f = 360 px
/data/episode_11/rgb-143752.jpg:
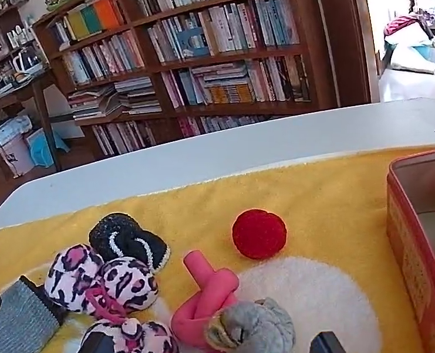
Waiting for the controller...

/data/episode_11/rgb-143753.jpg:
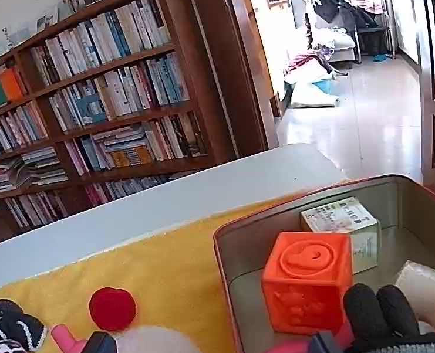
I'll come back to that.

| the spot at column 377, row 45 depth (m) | 4.011 |
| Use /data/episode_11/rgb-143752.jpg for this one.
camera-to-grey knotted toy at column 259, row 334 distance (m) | 0.168 |
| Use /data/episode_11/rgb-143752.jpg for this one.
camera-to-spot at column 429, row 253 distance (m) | 0.162 |
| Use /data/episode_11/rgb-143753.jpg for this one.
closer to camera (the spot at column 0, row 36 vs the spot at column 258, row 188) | spot at column 258, row 188 |
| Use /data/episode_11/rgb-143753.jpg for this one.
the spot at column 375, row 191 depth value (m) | 0.298 |
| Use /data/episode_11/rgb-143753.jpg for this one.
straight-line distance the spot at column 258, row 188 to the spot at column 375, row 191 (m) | 0.192 |
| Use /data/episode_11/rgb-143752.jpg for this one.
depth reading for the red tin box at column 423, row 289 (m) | 0.175 |
